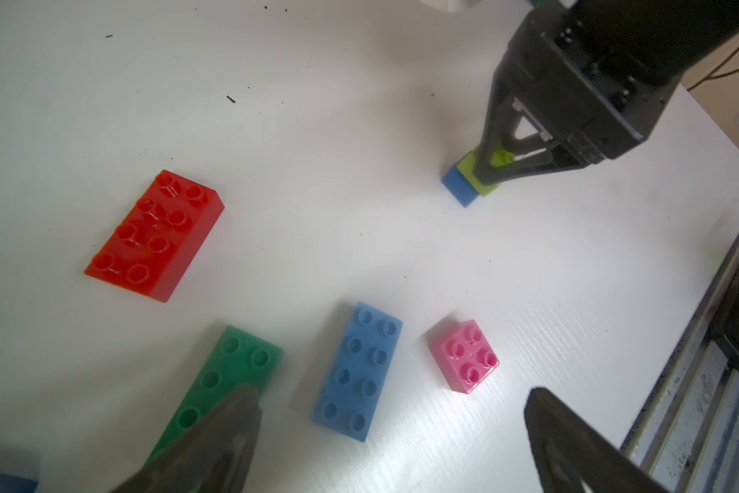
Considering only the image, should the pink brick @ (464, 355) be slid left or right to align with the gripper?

left

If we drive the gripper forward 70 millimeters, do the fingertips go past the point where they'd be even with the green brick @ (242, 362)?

yes

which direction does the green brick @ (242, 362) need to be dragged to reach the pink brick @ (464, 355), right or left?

right

